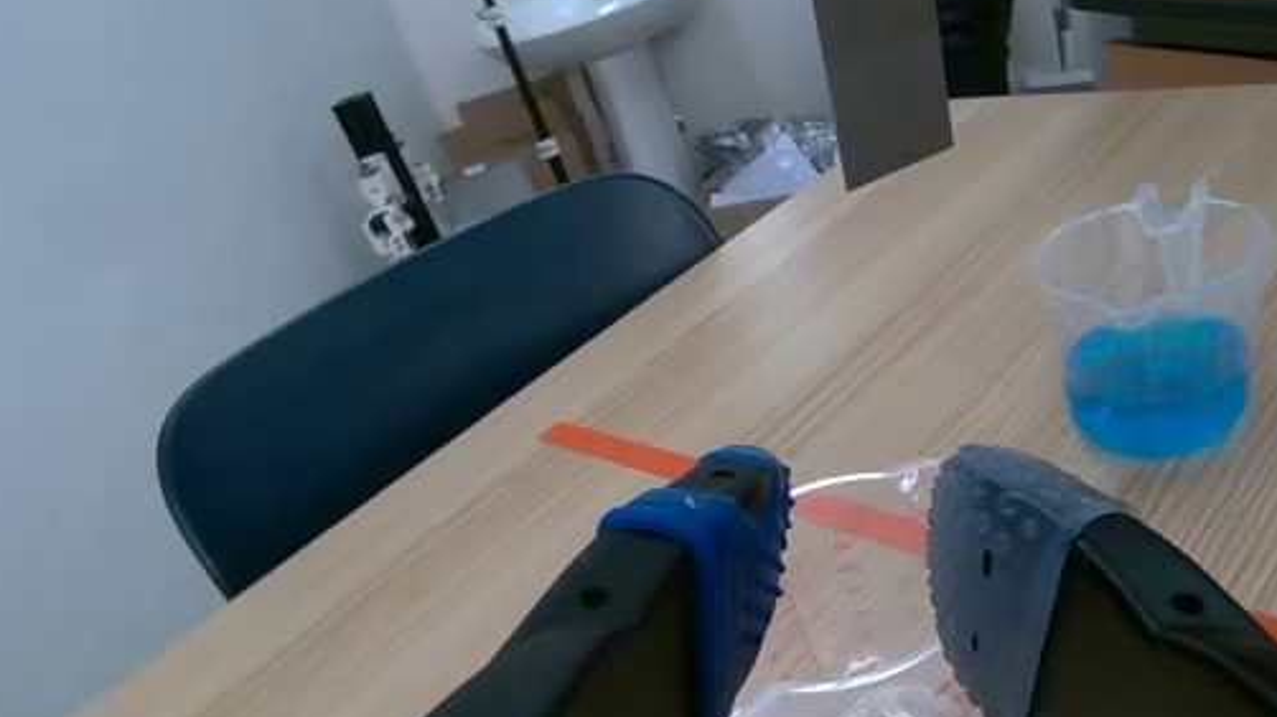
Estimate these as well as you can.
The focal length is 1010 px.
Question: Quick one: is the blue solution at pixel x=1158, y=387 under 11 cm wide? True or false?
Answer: true

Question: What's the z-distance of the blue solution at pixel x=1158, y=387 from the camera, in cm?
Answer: The blue solution at pixel x=1158, y=387 sits about 40.2 cm away.

